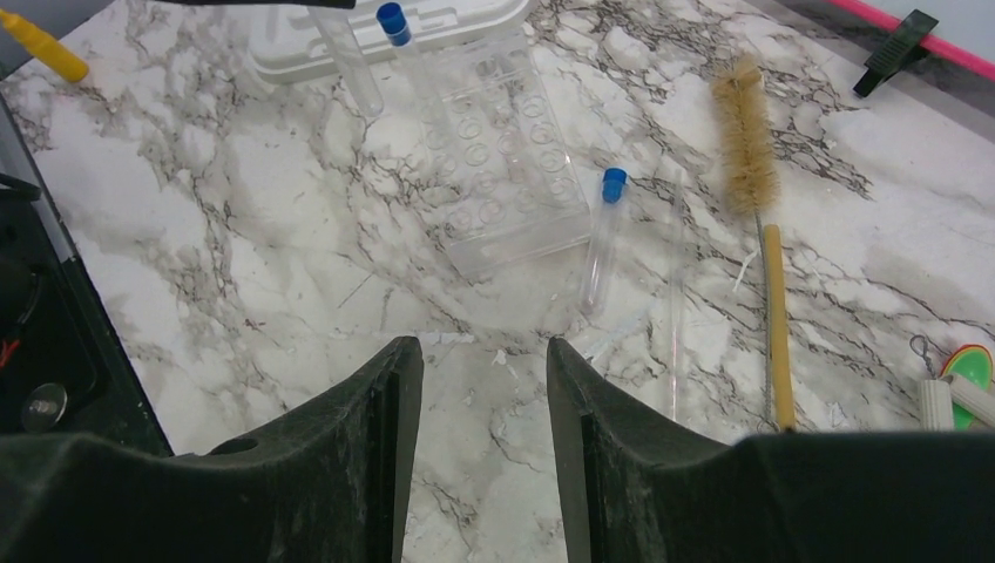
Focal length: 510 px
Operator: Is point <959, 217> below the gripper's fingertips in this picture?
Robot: No.
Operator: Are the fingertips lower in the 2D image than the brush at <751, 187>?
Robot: Yes.
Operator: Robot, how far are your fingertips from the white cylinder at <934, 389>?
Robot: Roughly 7.7 in.
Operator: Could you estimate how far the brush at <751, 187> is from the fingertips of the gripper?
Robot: About 7.3 in straight-line.
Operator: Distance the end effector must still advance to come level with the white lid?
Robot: Estimated 10.9 in.
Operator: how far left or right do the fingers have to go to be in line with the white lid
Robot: From here, 5.7 in left.
